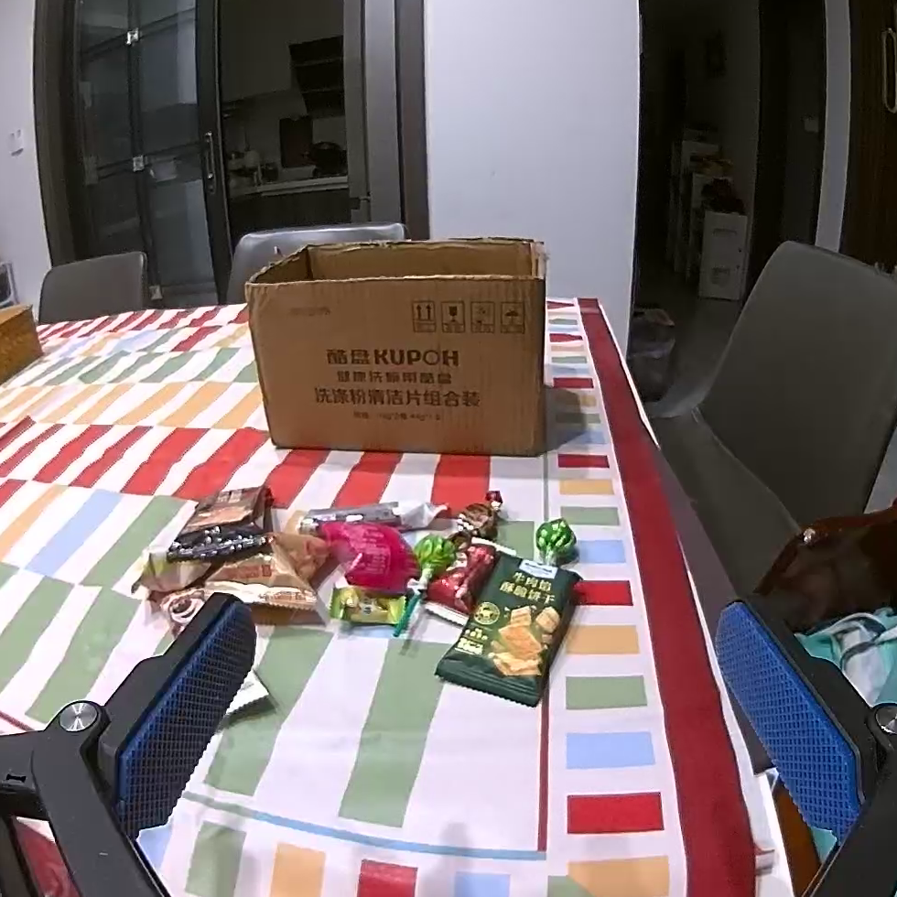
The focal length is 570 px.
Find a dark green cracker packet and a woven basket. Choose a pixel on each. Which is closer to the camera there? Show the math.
Dark green cracker packet: pixel (505, 647), depth ≈ 27.2 cm
Woven basket: pixel (2, 354), depth ≈ 65.7 cm
Compare the depths: 27.2 < 65.7
Answer: dark green cracker packet
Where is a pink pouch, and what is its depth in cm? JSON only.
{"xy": [378, 560], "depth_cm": 30.8}
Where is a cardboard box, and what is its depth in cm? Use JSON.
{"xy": [394, 346], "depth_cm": 41.3}
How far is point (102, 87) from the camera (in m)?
1.439
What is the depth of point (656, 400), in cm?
217.0
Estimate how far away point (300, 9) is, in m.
2.877
